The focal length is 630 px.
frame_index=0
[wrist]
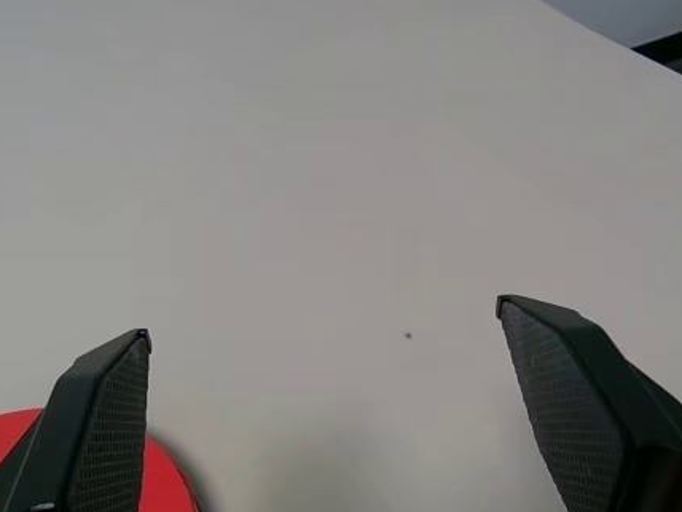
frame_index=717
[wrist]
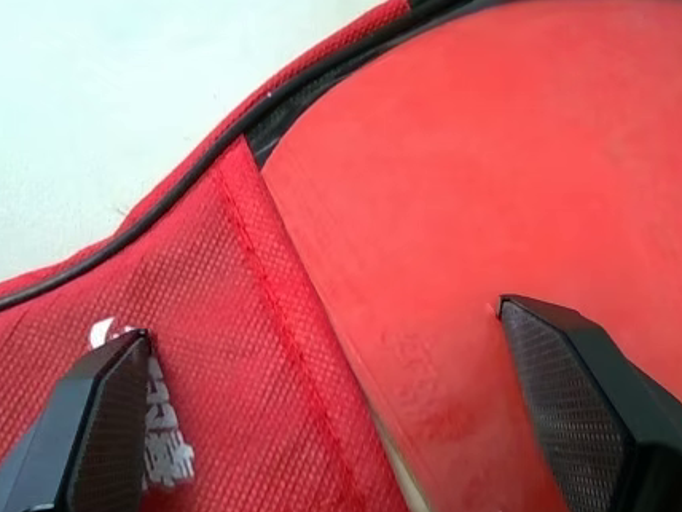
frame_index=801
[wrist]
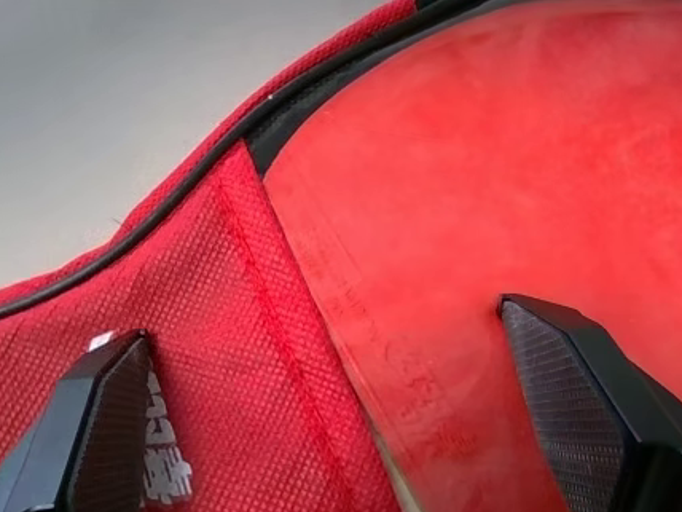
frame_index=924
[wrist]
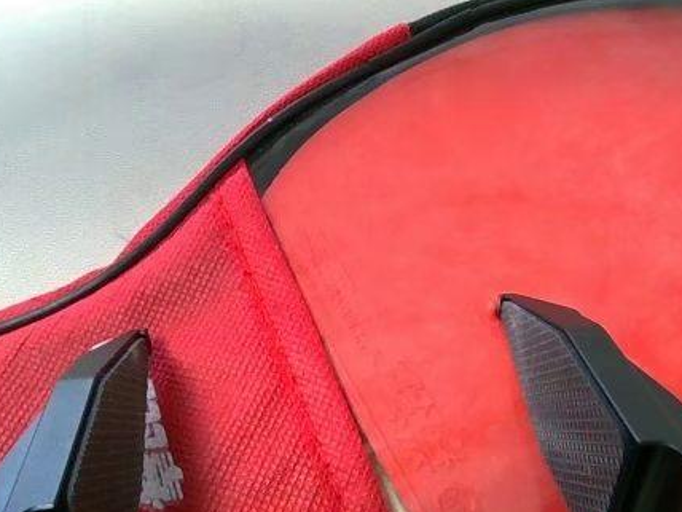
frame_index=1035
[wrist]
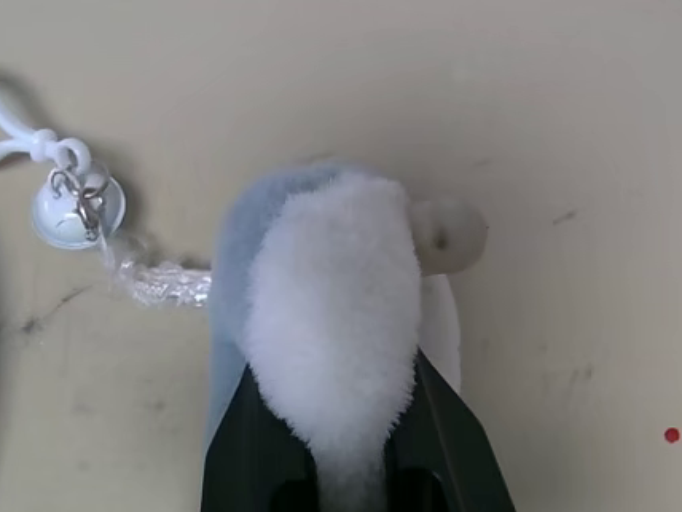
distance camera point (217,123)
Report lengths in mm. 171
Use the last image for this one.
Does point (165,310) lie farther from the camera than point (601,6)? no
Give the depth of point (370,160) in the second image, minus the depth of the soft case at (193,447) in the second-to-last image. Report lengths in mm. 28
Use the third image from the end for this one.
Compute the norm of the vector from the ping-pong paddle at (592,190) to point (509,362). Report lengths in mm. 45
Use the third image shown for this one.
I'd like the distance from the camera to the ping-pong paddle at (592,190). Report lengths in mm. 141
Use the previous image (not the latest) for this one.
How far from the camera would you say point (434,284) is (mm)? 133
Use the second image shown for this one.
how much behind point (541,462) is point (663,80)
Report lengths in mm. 31
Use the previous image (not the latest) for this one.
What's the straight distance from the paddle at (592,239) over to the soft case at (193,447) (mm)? 92
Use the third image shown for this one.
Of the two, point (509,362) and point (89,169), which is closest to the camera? point (509,362)
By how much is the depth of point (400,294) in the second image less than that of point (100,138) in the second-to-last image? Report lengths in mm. 33
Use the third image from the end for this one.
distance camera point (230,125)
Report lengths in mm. 143
